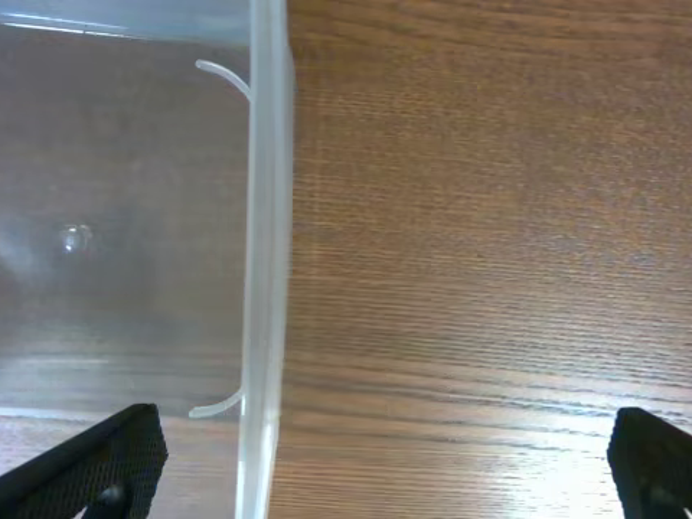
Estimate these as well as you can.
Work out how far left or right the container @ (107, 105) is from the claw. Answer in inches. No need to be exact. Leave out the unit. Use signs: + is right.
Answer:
-4
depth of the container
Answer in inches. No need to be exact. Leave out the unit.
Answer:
7
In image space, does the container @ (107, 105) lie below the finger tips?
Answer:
no
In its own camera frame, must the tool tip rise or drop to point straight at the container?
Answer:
up
